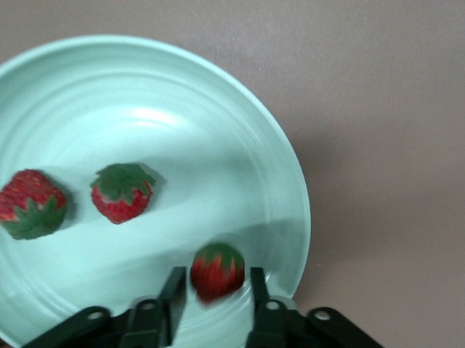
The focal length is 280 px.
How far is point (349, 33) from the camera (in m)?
0.15
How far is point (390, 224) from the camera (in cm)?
17.9
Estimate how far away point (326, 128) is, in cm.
16.6
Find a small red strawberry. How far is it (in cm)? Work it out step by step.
Location: (216, 270)
Edge pixels: (191, 281), (243, 258)
Span in the image = sqrt((243 - 191)**2 + (281 - 258)**2) = 57 px
True span ~ 3.0 cm
Depth = focal length * true span / span in the image = 280 * 3.0 / 57 = 14.7 cm
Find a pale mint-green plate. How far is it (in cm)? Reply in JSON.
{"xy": [89, 103], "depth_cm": 15.6}
